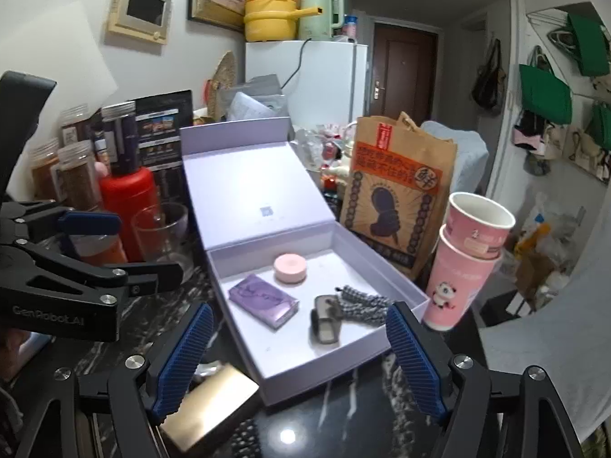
Input: Going sideways from the left border of the picture to the checked hair clip near (362, 304), would the path cross the purple palette's horizontal position?
Output: Yes.
Input: Hooking the gold case near (208, 406) and towing it leftward across the picture would take it which way, toward the centre or away from the centre?
Output: Away from the centre.
Input: If a vertical crop line were drawn between the purple palette and the checked hair clip near (362, 304), which side, right or left, should you keep to retain the purple palette?
Output: Left.
Input: Viewed in portrait after an anticlockwise quarter-turn, does the open lilac box near (400, 282) lie toward the top or bottom?
Output: Top.
Input: If the open lilac box near (400, 282) were pushed to the right in the image, would it end up nearer the photo's centre?
Output: No.
